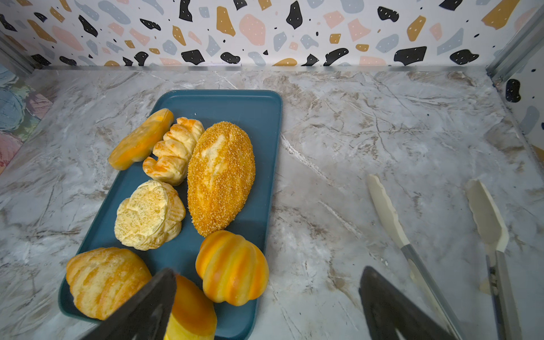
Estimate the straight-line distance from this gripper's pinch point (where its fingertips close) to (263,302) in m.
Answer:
0.172

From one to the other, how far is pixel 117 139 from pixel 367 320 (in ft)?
1.565

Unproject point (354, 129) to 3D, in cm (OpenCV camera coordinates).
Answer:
(15.2, -6.5, 33.4)

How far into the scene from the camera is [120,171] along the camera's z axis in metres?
0.331

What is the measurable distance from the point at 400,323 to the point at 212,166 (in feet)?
0.747

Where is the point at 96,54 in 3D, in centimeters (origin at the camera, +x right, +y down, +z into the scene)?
(-47.4, -29.4, 52.6)

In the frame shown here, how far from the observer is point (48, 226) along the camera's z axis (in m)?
0.313

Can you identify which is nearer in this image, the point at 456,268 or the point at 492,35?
the point at 456,268

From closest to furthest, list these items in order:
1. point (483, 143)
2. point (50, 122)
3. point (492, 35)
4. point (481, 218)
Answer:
point (481, 218) → point (483, 143) → point (492, 35) → point (50, 122)

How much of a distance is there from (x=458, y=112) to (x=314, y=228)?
317 millimetres

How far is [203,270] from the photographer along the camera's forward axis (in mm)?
209

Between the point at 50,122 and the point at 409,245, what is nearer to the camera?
the point at 409,245

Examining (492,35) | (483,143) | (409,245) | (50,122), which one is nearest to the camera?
(409,245)

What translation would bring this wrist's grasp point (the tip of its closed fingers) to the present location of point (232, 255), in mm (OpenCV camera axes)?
(-37, 37, 111)

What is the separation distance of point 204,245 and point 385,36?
48.2cm

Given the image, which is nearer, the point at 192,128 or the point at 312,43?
the point at 192,128

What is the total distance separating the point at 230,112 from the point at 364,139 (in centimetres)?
25.0

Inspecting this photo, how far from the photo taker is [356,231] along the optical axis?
25.8 cm

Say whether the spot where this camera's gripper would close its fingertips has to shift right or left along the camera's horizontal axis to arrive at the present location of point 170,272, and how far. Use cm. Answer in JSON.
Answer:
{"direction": "left", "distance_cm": 4.5}

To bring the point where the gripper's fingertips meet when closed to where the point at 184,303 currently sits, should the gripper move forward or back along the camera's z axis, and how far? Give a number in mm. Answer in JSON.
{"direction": "forward", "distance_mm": 100}

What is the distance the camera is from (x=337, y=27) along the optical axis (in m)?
0.383

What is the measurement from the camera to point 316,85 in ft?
1.293

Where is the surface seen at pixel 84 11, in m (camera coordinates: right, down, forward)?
(-0.419, -0.336, 0.435)

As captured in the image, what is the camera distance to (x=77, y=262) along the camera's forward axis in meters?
0.240

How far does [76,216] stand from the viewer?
316 mm

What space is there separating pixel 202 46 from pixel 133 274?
1.514ft

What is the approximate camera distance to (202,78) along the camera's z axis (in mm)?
449
